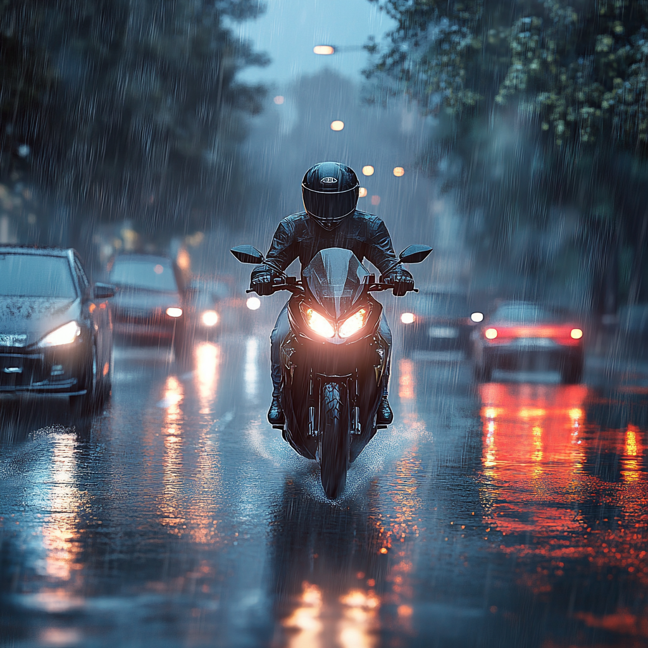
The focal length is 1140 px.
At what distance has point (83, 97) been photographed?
27234 millimetres

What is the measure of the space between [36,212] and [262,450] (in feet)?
125

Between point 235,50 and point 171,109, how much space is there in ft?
17.8

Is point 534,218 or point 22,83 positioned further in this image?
point 534,218

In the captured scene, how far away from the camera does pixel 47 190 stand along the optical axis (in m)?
31.1

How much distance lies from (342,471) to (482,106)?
1984cm

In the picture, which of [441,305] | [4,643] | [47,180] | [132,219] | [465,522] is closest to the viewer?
[4,643]

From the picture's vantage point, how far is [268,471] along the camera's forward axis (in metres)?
8.38

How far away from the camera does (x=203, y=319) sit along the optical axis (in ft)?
96.0

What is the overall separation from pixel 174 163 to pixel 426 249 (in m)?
28.5

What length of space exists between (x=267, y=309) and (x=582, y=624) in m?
45.3

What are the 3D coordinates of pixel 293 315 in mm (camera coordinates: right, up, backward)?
(-201, 56, -7441)

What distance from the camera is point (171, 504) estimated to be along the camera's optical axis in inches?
277

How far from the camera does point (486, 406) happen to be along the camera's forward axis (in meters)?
13.6

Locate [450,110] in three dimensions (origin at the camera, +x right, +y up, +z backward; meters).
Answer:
(2.82, 4.74, -25.20)

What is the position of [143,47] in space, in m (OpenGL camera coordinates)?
(-4.50, 6.89, -28.25)

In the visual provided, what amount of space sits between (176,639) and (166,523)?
2180 millimetres

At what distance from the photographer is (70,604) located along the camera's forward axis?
4.71 meters

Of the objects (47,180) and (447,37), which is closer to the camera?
(447,37)

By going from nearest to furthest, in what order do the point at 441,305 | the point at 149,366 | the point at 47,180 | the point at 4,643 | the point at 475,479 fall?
the point at 4,643, the point at 475,479, the point at 149,366, the point at 441,305, the point at 47,180

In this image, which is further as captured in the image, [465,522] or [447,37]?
[447,37]

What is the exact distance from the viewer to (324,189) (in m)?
7.56

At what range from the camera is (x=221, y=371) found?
1802 centimetres
